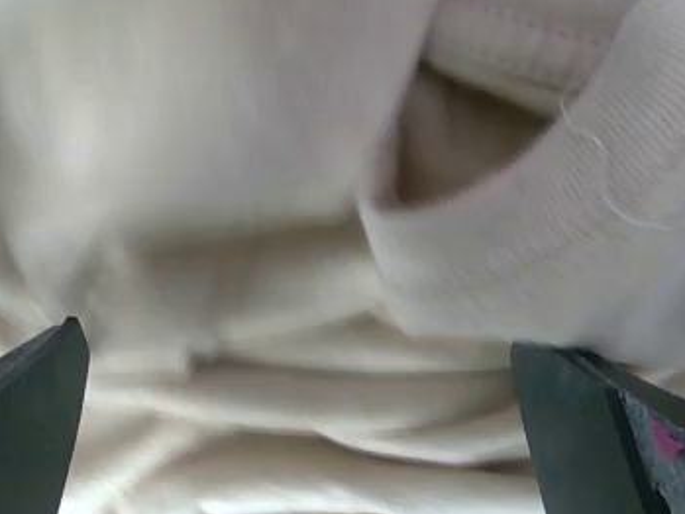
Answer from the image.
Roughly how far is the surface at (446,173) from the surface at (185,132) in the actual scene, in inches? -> 2
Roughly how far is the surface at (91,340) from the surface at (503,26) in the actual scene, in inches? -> 4
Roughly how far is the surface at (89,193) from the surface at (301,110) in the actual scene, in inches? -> 2
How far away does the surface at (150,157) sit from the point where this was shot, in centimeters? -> 15
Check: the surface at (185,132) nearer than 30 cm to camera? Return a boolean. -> true
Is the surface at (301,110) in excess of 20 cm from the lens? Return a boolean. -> false
